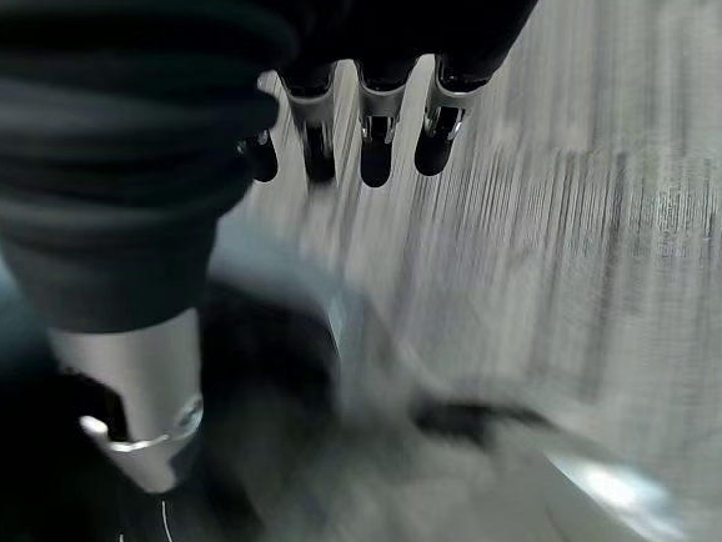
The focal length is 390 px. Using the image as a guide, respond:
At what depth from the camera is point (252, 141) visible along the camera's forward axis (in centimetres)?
13.4

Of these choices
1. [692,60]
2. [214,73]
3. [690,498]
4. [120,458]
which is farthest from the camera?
[692,60]

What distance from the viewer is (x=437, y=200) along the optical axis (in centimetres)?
68.6

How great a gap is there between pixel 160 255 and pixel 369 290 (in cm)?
62.3

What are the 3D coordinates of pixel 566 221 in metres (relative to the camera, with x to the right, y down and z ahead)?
(0.321, -0.077, 0.635)

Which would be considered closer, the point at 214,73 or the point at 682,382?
the point at 214,73

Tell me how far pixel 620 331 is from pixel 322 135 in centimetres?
59.9

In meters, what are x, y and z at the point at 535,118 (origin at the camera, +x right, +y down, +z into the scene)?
(0.290, -0.255, 0.681)

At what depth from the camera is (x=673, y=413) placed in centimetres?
55.2

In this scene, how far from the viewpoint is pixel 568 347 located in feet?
1.954

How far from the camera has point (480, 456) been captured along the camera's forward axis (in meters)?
0.588

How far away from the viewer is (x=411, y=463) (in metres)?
0.605

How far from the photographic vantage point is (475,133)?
2.287ft

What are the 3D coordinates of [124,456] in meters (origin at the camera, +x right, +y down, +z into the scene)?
(-0.047, 0.037, 0.075)

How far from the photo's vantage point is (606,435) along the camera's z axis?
562 mm

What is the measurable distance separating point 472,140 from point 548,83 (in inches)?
6.09

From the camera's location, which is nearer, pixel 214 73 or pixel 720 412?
pixel 214 73

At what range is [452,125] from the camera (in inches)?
5.65

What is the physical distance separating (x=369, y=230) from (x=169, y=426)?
2.089ft

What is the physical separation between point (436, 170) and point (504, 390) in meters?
0.518

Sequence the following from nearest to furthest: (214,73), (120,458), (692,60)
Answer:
(214,73) < (120,458) < (692,60)

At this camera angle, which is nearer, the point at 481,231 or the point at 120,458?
the point at 120,458

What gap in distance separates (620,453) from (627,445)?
16 mm
